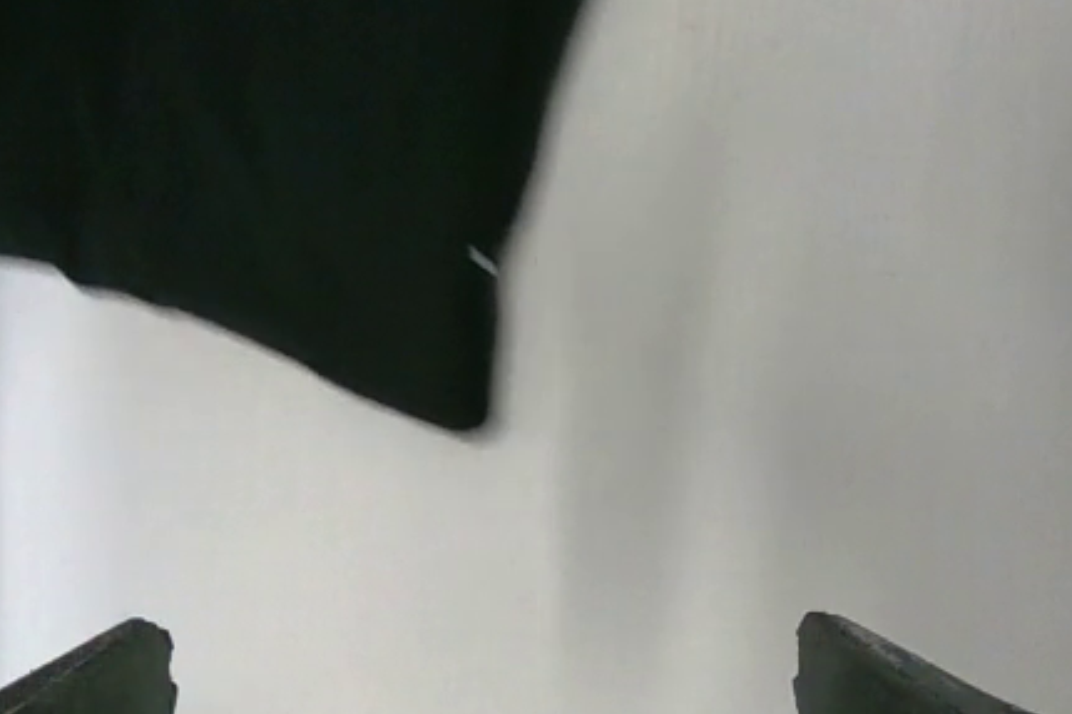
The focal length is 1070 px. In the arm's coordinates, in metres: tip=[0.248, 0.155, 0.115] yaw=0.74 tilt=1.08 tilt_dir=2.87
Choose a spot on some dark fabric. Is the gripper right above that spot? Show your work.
Dark fabric: at (202, 105)
Where the gripper would land: (825, 584)
Error right in the image ≈ -0.195 m
Error up in the image ≈ 0.137 m
Image right, in the arm's axes = (cos(yaw), sin(yaw)) = (cos(0.74), sin(0.74)) = (0.738, 0.674)
Image up, in the arm's axes = (-sin(yaw), cos(yaw)) = (-0.674, 0.738)
Move = error right × image right + error up × image up = -0.195 × (0.738, 0.674) + 0.137 × (-0.674, 0.738) = (-0.236, -0.030) m
New position = tip + move = (0.248, 0.155) + (-0.236, -0.030) = (0.012, 0.125) m
Length of the move = √((-0.236)² + (-0.030)²) = 0.238 m
Lined up (within 0.02 m)? 0.238 ≥ 0.02, so no
